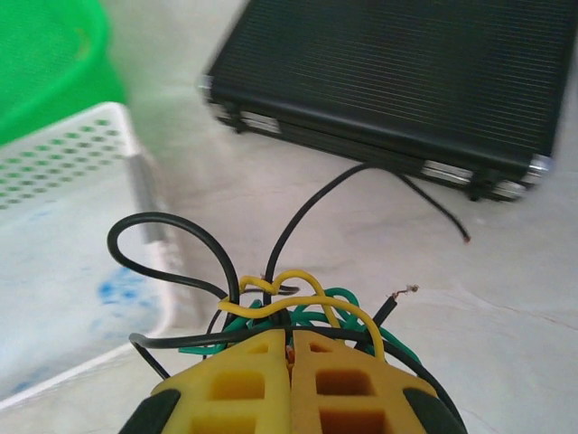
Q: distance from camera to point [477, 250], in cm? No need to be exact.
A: 30 centimeters.
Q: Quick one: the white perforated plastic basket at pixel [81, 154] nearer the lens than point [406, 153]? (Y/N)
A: N.
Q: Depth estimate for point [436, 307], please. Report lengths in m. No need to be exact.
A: 0.29 meters.
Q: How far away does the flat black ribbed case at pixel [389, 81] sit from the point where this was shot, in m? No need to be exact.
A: 0.29 meters.
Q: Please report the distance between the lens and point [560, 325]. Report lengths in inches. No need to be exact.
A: 11 inches.
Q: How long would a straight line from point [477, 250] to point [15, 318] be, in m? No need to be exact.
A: 0.43 meters.
